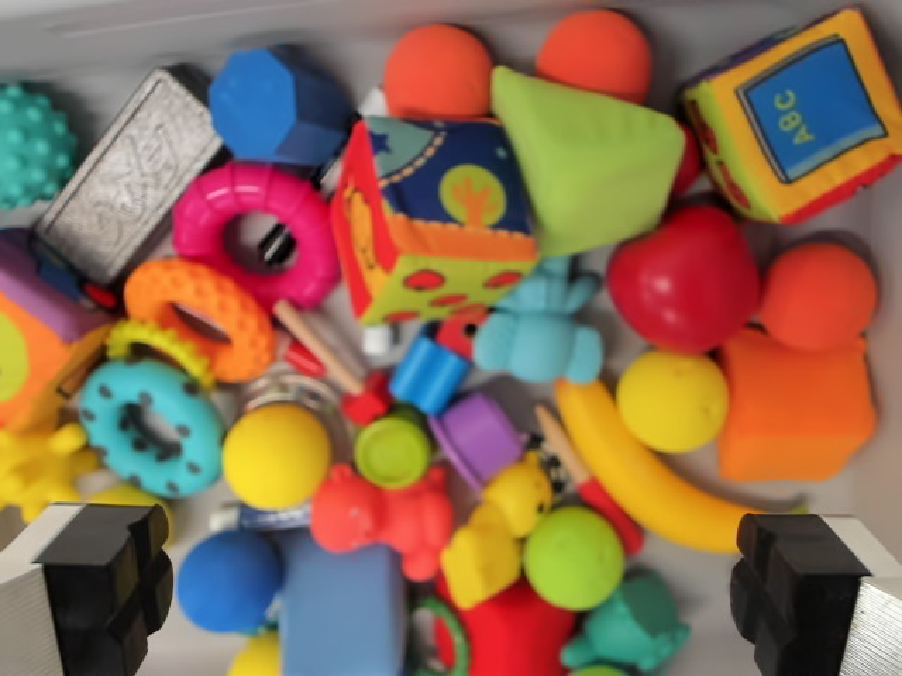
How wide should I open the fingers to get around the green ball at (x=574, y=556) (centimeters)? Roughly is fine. approximately 6 centimeters
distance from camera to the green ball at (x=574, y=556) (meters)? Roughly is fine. approximately 0.43 meters
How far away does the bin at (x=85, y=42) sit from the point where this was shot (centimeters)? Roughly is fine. approximately 34 centimeters
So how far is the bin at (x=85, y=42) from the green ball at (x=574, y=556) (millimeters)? approximately 378 millimeters
